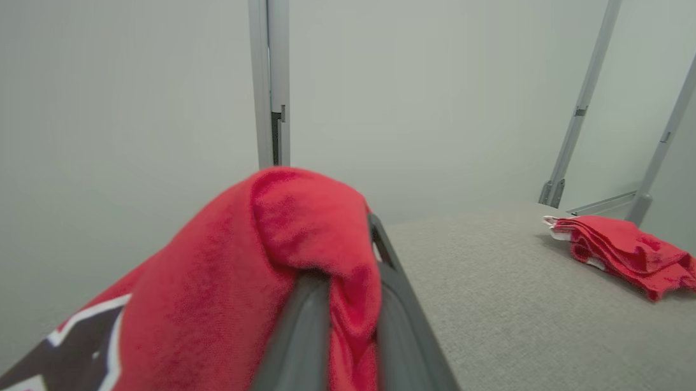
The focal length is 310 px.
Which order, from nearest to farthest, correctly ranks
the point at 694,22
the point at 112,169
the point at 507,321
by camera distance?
the point at 507,321 < the point at 112,169 < the point at 694,22

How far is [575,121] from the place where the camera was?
40.69 inches

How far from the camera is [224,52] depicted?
55.5 cm

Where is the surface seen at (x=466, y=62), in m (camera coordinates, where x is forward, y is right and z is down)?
(0.767, 0.293, -0.332)

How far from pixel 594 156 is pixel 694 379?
45.64 inches

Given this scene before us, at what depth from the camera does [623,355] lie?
0.268 meters

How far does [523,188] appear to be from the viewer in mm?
1081

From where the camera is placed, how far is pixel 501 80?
32.99 inches

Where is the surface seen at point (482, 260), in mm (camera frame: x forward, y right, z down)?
(401, 175, 84)

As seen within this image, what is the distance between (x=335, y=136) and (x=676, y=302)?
0.614 m

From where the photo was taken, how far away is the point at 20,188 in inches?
19.80

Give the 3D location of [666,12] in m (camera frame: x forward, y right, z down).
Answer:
(0.981, 1.084, -0.627)

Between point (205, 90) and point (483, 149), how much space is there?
750 mm

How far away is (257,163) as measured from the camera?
66.0 centimetres

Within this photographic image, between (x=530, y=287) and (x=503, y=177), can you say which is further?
(x=503, y=177)

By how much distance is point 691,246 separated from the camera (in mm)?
866

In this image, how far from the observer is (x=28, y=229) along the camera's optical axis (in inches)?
20.84

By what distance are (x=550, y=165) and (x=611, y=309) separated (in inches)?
36.00

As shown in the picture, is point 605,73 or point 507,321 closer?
point 507,321

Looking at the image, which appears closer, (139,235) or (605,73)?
(139,235)

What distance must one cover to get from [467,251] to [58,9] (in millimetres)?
677

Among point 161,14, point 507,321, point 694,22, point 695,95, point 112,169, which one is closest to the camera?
point 507,321

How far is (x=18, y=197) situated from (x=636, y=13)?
1.625m
